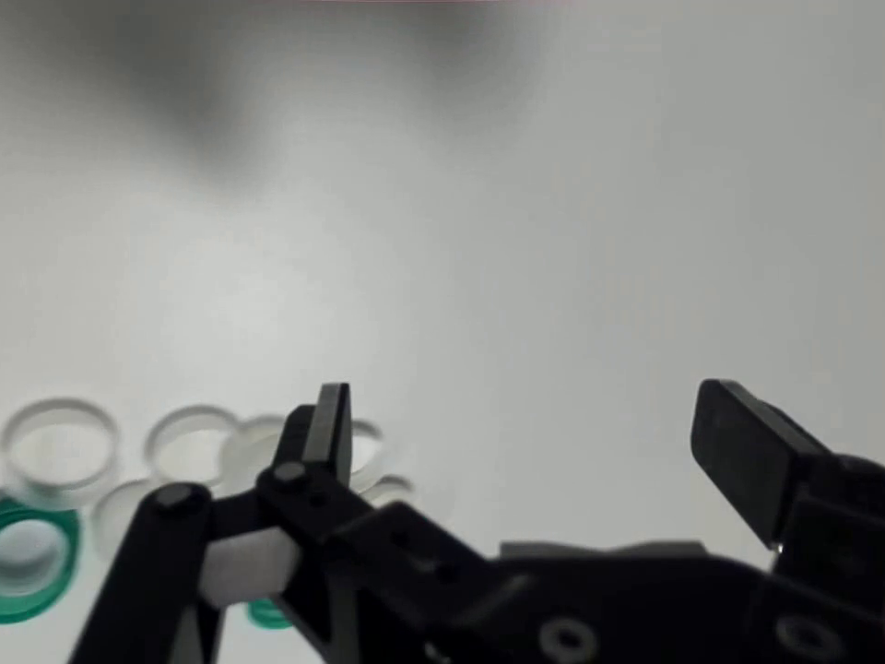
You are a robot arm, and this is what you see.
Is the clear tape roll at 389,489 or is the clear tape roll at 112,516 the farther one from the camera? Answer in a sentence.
Comparing how far the clear tape roll at 389,489 and the clear tape roll at 112,516 are from the camera, the farther is the clear tape roll at 389,489.
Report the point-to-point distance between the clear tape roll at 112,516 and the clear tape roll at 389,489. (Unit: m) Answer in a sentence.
The distance of the clear tape roll at 112,516 from the clear tape roll at 389,489 is about 0.122 metres.
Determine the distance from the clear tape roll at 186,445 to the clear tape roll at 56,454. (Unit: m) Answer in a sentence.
The clear tape roll at 186,445 and the clear tape roll at 56,454 sit about 0.048 metres from each other.
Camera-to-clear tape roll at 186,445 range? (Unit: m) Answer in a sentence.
The camera's distance to the clear tape roll at 186,445 comes out to 0.260 metres.
